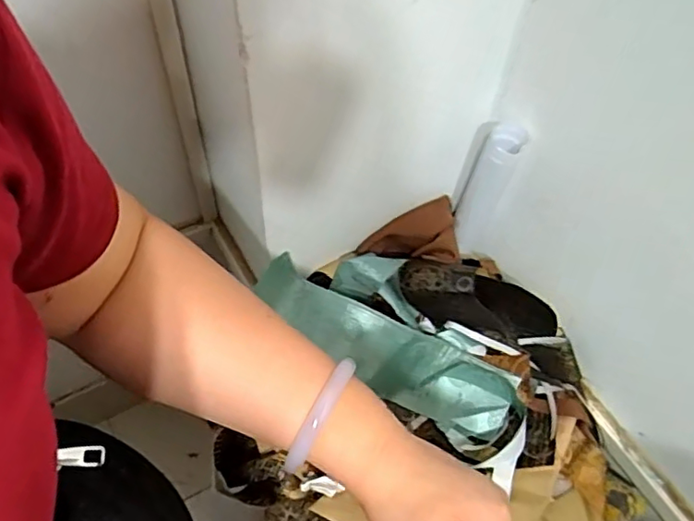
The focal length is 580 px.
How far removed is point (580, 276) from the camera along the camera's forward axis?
0.640 meters

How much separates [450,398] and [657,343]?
0.749ft

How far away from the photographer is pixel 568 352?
0.613 m

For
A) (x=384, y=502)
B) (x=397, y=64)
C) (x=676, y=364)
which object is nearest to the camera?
(x=384, y=502)

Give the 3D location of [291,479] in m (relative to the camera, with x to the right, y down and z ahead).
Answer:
(-0.059, 0.233, 0.618)

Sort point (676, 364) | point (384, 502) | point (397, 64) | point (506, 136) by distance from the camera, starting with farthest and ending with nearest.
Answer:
1. point (676, 364)
2. point (506, 136)
3. point (397, 64)
4. point (384, 502)

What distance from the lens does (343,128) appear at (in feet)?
1.620

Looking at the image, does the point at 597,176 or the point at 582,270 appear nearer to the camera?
the point at 597,176

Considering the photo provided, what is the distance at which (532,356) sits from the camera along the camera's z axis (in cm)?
65.3

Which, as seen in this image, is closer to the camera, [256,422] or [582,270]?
[256,422]

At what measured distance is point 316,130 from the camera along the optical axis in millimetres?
485

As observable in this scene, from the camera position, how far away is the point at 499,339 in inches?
26.42

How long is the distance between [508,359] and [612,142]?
0.265 meters

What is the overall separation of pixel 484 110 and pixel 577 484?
1.273 ft

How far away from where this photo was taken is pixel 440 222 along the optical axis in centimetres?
64.6

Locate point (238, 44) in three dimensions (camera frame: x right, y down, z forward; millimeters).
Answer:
(-74, -146, 395)

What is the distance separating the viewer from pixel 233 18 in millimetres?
380

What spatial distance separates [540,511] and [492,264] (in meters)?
0.268

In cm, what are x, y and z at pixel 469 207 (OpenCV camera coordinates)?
(13.9, -6.1, 66.5)

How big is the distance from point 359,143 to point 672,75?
249 millimetres

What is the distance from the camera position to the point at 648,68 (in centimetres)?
45.0

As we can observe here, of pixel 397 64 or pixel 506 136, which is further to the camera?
pixel 506 136

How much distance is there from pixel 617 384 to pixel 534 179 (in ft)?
0.842
